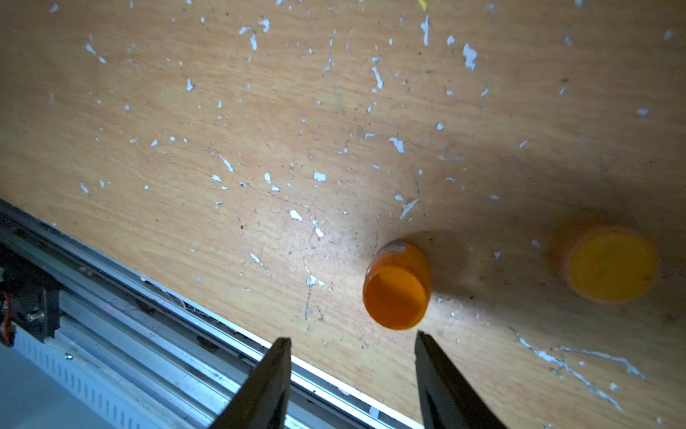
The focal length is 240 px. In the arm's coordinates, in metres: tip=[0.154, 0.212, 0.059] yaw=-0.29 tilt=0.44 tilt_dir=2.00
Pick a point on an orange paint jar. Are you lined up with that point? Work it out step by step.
Orange paint jar: pixel (396, 293)
Going straight down, the gripper lands at: (363, 317)
Offset right in the picture ≈ 0.015 m
Offset up in the picture ≈ 0.013 m
Picture right, in the arm's axes = (cos(yaw), sin(yaw)) = (cos(-0.29), sin(-0.29)) = (0.958, -0.286)
Picture up, in the arm's axes = (-sin(yaw), cos(yaw)) = (0.286, 0.958)
Move = offset right × picture right + offset up × picture up = 0.015 × (0.958, -0.286) + 0.013 × (0.286, 0.958) = (0.018, 0.008) m
Goal = tip + move = (0.154, 0.212) + (0.018, 0.008) = (0.172, 0.220) m
Distance to move = √(0.018² + 0.008²) = 0.01970 m
Lined up (within 0.02 m)? 0.01970 < 0.02, so yes
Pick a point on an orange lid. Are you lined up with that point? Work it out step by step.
Orange lid: pixel (609, 268)
Going straight down, the gripper lands at: (363, 317)
Offset right in the picture ≈ 0.104 m
Offset up in the picture ≈ 0.027 m
Picture right, in the arm's axes = (cos(yaw), sin(yaw)) = (cos(-0.29), sin(-0.29)) = (0.958, -0.286)
Picture up, in the arm's axes = (-sin(yaw), cos(yaw)) = (0.286, 0.958)
Move = offset right × picture right + offset up × picture up = 0.104 × (0.958, -0.286) + 0.027 × (0.286, 0.958) = (0.107, -0.004) m
Goal = tip + move = (0.154, 0.212) + (0.107, -0.004) = (0.261, 0.208) m
Distance to move = √(0.107² + (-0.004)²) = 0.107 m
Lined up (within 0.02 m)? 0.107 ≥ 0.02, so no
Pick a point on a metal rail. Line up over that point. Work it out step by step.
Metal rail: pixel (148, 315)
Going straight down, the gripper lands at: (363, 317)
Offset right in the picture ≈ -0.219 m
Offset up in the picture ≈ -0.059 m
Picture right, in the arm's axes = (cos(yaw), sin(yaw)) = (cos(-0.29), sin(-0.29)) = (0.958, -0.286)
Picture up, in the arm's axes = (-sin(yaw), cos(yaw)) = (0.286, 0.958)
Move = offset right × picture right + offset up × picture up = -0.219 × (0.958, -0.286) + (-0.059) × (0.286, 0.958) = (-0.227, 0.006) m
Goal = tip + move = (0.154, 0.212) + (-0.227, 0.006) = (-0.073, 0.218) m
Distance to move = √((-0.227)² + 0.006²) = 0.227 m
Lined up already (within 0.02 m)? 0.227 ≥ 0.02, so no
